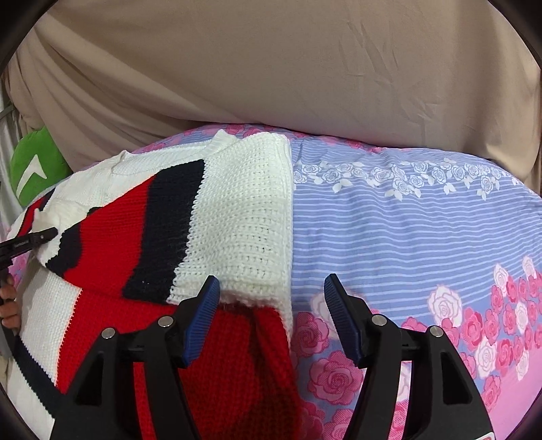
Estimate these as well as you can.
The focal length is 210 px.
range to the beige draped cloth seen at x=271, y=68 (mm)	194
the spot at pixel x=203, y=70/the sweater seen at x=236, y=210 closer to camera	sweater seen at x=236, y=210
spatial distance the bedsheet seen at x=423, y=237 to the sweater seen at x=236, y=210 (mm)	147
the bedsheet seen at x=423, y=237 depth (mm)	139
